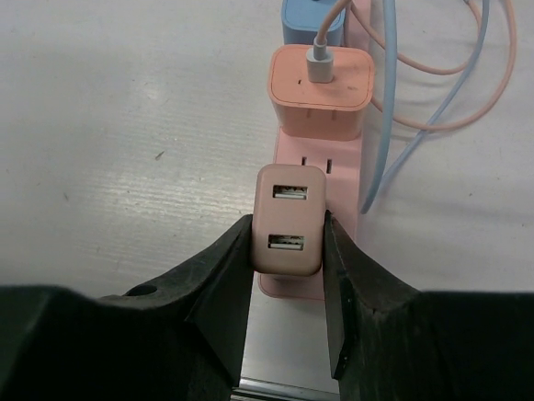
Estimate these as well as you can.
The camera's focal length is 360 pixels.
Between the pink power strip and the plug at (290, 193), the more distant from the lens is the pink power strip.
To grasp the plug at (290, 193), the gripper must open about 2.6 cm.
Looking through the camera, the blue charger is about 15.5 cm away.
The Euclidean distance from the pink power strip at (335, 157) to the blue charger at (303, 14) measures 6.7 cm.
